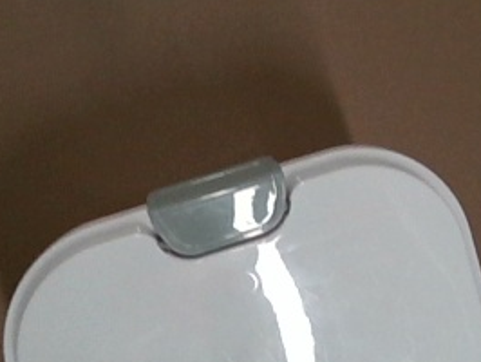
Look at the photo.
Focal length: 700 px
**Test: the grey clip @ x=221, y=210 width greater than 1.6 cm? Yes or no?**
yes

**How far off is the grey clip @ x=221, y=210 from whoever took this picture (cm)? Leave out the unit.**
32.8

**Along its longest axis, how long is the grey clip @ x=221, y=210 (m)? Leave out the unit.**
0.064

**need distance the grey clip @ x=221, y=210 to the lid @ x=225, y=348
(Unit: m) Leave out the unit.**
0.069

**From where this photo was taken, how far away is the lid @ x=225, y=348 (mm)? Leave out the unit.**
341

